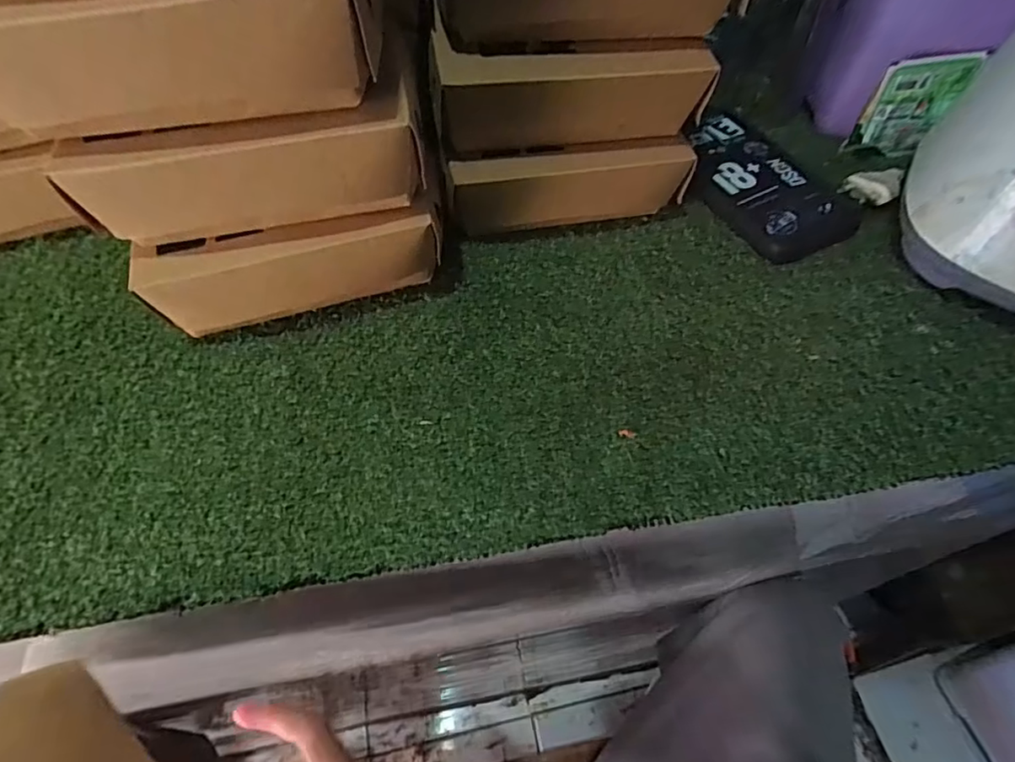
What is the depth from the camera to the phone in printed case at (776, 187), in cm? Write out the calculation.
Opposite edges: (698, 125), (850, 237)
True span across the line of sight ~ 12.9 cm
Span in pixels = sqrt((850 - 698)**2 + (237 - 125)**2) = 189 px
Focal length ~ 570 px
Distance from the camera = focal length * true span / span in pixels = 570 * 12.9 / 189 = 38.9 cm
